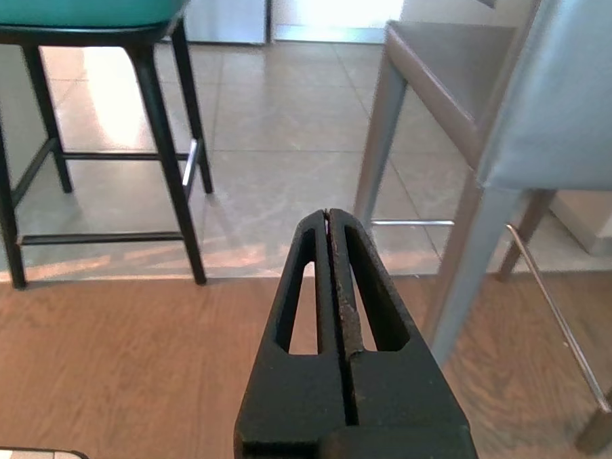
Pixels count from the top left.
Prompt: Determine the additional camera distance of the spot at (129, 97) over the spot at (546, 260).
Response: 59.6cm.

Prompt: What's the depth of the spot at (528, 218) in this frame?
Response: 97.1cm.

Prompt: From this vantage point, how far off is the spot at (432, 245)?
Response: 117.2cm.

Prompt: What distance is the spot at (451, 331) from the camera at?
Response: 53.7cm.

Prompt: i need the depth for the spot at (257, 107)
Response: 175.9cm.

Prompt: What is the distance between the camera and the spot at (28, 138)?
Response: 120.1cm.

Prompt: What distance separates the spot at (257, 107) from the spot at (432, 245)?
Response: 95.6cm.

